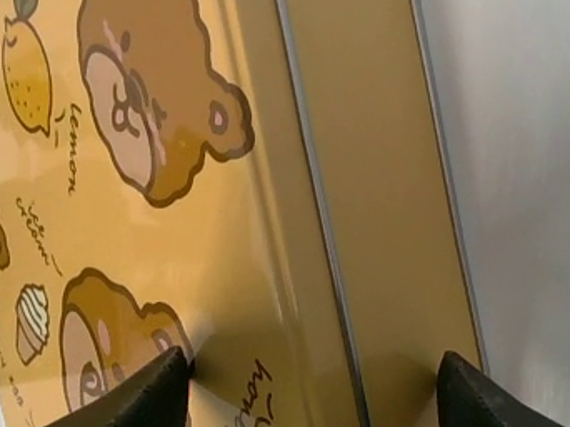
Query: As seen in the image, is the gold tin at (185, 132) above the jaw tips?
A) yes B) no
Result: A) yes
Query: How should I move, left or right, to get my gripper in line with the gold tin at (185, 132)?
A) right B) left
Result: B) left
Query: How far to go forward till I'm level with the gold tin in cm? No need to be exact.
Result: 3 cm
